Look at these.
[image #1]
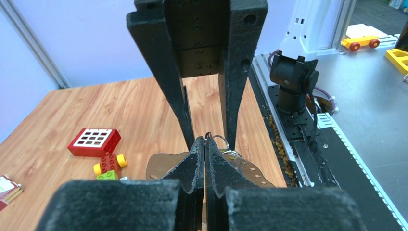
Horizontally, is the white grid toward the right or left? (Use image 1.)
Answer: left
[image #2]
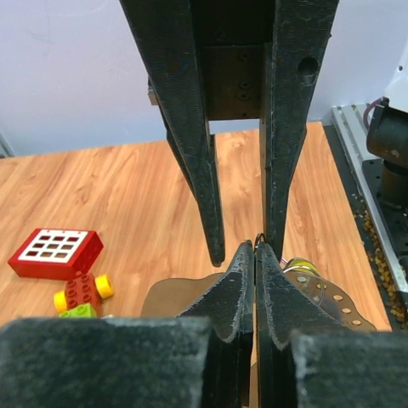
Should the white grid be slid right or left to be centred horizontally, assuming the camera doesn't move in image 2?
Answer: right
